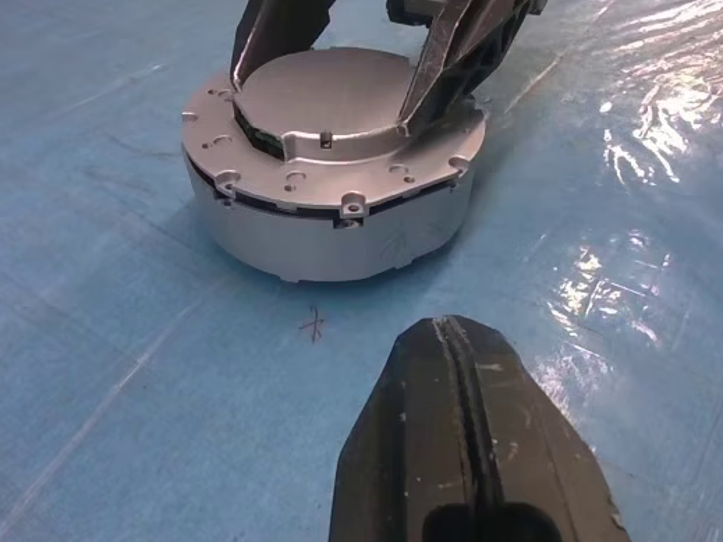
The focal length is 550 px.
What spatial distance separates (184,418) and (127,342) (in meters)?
0.034

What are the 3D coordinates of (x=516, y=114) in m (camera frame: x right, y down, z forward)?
(0.067, -0.068, 0.238)

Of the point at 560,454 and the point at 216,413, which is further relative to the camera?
the point at 216,413

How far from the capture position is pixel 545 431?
67mm

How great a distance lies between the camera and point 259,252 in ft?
0.530

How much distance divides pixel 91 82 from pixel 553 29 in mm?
244

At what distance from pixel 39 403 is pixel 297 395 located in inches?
2.75

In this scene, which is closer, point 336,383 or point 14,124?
point 336,383

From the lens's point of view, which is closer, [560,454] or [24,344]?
[560,454]

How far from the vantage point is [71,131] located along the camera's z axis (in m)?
0.243

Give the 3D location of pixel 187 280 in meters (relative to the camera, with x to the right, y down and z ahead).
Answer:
(-0.056, 0.003, 0.176)

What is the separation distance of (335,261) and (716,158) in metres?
0.164

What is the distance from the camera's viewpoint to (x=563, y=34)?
296 millimetres

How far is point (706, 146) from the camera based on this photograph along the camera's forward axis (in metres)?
0.218

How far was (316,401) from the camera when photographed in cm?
14.4

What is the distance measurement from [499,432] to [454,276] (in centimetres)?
11.0

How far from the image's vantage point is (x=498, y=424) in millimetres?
66

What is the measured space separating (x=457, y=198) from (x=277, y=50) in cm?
8.3

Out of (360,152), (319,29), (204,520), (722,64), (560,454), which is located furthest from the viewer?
(722,64)

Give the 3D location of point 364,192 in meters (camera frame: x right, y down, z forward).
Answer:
(0.001, -0.021, 0.148)

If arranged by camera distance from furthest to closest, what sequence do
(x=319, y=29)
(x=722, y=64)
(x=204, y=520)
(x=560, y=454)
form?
1. (x=722, y=64)
2. (x=319, y=29)
3. (x=204, y=520)
4. (x=560, y=454)

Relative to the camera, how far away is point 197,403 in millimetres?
145

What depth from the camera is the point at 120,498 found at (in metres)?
0.128
